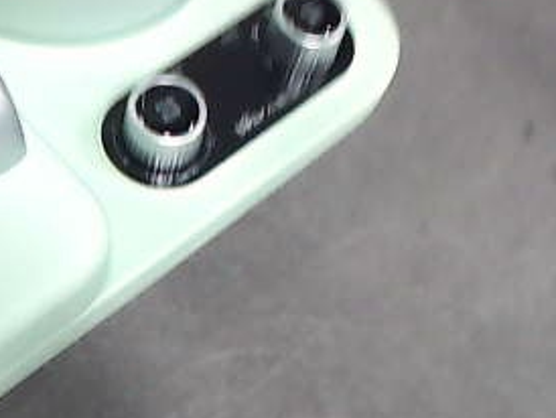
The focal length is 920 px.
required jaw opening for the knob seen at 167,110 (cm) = 3.3
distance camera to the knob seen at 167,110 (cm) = 37.1
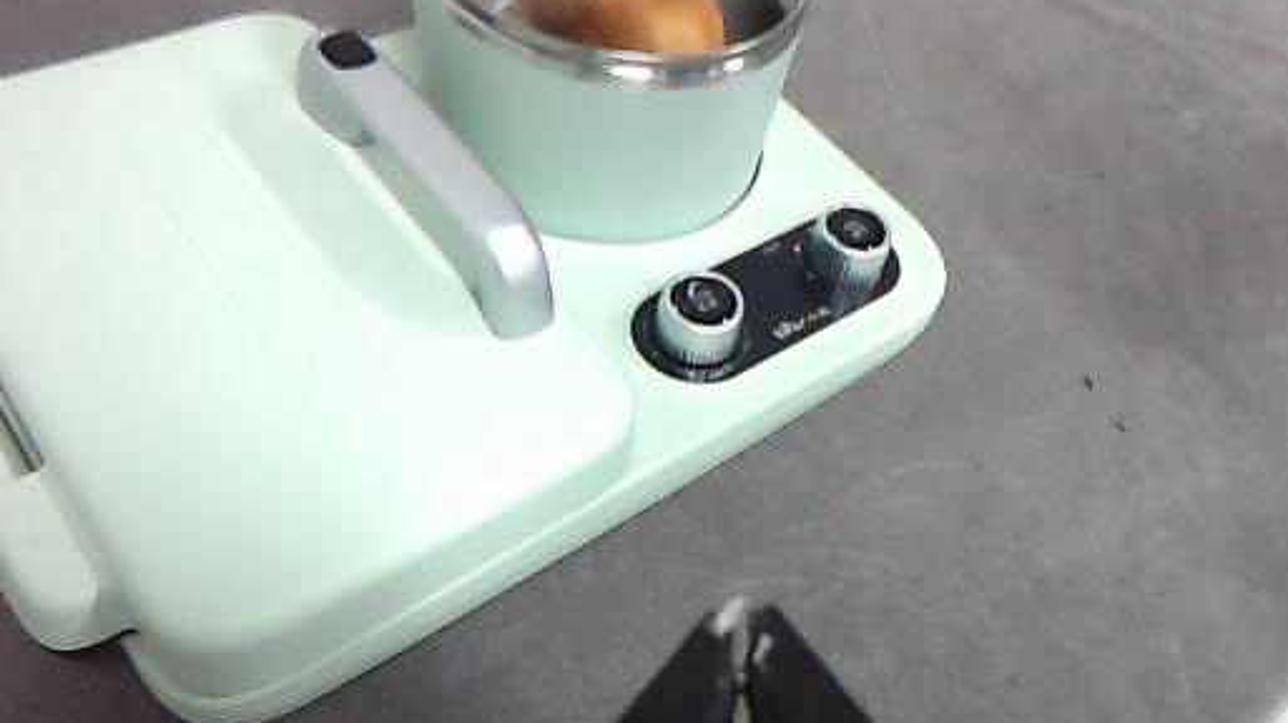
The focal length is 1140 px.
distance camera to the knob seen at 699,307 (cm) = 43.5
